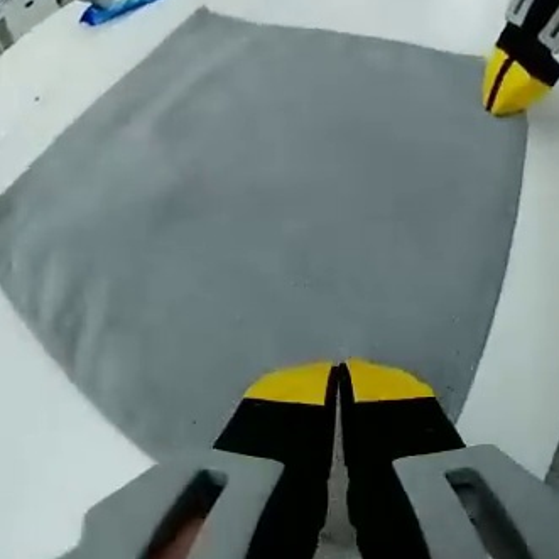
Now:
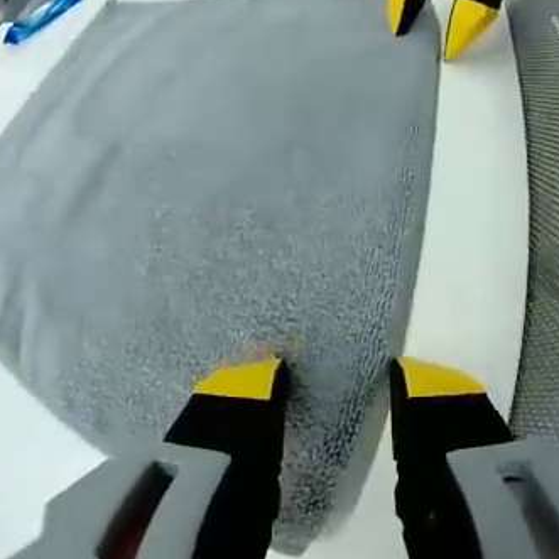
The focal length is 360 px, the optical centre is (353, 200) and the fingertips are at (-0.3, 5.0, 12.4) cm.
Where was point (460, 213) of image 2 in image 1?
[528, 296]
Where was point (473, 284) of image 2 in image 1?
[531, 360]
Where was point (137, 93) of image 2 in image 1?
[228, 115]
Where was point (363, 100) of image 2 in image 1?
[456, 174]
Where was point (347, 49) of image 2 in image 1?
[443, 117]
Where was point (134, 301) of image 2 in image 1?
[204, 325]
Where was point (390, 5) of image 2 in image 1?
[486, 79]
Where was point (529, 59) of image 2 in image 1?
out of view
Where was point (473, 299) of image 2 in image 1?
[530, 373]
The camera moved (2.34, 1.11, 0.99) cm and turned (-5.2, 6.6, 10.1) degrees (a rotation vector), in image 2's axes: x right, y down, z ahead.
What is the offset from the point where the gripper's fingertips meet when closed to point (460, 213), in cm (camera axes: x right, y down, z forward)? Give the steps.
Same point in image 1: (528, 296)
Lens distortion: too large to triangulate
Depth by eye ≈ 15.6 cm
Right of the camera ≈ 4.8 cm
Down from the camera ≈ 0.6 cm
Offset = (right, down, depth) - fingertips = (4.8, 0.6, 15.6) - (-0.3, 5.0, 12.4) = (5.1, -4.4, 3.2) cm
Between the fingers? no
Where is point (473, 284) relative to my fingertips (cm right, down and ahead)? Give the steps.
Same point in image 1: (531, 360)
Lens distortion: too large to triangulate
Depth by eye ≈ 13.7 cm
Right of the camera ≈ 4.9 cm
Down from the camera ≈ 3.4 cm
Offset = (right, down, depth) - fingertips = (4.9, 3.4, 13.7) - (-0.3, 5.0, 12.4) = (5.2, -1.6, 1.3) cm
Between the fingers? no
